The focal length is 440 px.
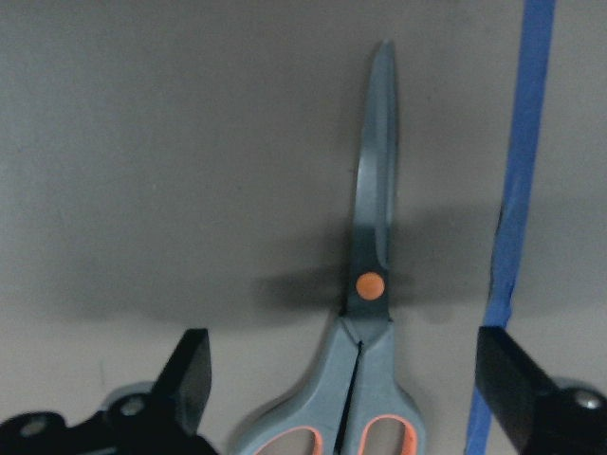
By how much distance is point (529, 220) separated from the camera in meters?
0.161

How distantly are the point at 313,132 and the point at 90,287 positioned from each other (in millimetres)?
98

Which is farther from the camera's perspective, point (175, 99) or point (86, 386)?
point (86, 386)

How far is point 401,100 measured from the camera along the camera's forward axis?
0.148 meters

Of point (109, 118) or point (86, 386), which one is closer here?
point (109, 118)

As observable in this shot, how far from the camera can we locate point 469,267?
16.5 centimetres

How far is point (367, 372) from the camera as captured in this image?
6.60 inches

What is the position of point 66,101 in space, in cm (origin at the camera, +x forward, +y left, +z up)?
(14.3, 7.9, 4.1)

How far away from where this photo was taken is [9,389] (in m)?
0.169

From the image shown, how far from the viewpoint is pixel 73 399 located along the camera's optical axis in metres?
0.171

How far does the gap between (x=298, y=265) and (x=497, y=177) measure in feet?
0.256

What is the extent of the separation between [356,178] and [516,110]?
5.9 centimetres

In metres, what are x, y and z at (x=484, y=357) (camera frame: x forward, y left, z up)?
(0.130, -0.052, -0.039)

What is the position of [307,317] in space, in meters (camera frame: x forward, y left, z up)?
(0.166, 0.000, -0.034)

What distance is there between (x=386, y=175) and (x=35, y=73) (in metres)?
0.120

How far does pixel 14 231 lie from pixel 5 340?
4.4 cm

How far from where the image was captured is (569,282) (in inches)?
6.59

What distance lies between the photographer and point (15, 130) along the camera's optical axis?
5.68 inches

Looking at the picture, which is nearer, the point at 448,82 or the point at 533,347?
the point at 448,82

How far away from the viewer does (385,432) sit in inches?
7.25

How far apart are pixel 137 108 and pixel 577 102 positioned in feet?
0.487
